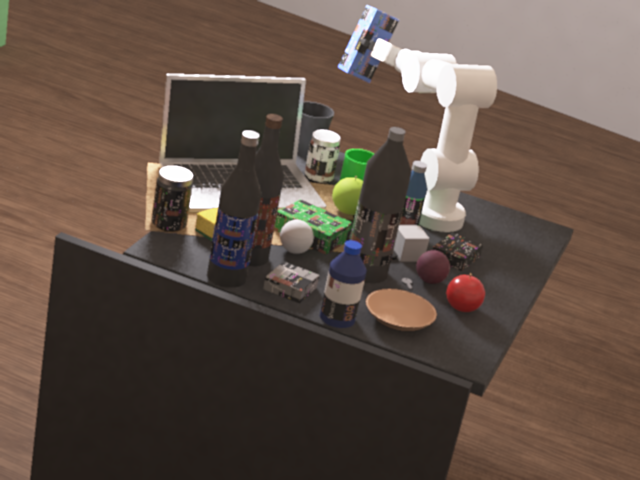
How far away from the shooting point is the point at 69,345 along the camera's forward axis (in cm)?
247.2

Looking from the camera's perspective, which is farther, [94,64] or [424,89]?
[94,64]

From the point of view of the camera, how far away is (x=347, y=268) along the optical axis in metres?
2.516

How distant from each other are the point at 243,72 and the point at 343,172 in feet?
7.682

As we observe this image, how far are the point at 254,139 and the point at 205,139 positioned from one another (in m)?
0.548

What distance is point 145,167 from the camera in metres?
4.456

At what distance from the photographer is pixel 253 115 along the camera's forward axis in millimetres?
3060

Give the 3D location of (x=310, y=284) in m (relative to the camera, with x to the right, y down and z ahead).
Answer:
(-0.018, 0.084, 2.638)

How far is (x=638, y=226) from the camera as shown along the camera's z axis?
474.1cm

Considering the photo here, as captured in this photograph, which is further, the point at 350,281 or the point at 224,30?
the point at 224,30

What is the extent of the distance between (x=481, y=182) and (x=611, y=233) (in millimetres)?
484

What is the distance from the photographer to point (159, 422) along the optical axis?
246.3cm

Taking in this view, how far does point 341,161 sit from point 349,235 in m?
0.400

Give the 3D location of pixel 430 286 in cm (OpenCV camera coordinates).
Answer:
(22.0, 9.3, 276.9)

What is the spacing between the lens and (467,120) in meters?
2.903

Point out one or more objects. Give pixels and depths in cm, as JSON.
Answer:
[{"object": "bowl", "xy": [400, 309], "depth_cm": 265.8}]

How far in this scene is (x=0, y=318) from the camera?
353.7cm

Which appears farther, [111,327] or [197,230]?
[197,230]
